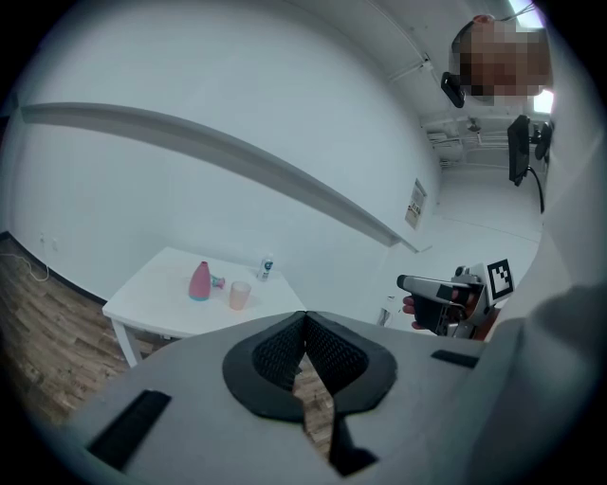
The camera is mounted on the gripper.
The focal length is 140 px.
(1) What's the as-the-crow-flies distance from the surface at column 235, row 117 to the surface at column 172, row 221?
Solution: 726 millimeters
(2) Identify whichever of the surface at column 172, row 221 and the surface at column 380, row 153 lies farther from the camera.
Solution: The surface at column 380, row 153
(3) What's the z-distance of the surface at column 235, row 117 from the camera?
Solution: 595 millimeters
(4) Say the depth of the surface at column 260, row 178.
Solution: 889 millimeters
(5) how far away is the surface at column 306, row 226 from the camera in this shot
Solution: 1124 millimeters
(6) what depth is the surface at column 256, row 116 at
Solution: 638 millimeters
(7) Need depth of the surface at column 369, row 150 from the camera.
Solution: 1015 millimeters
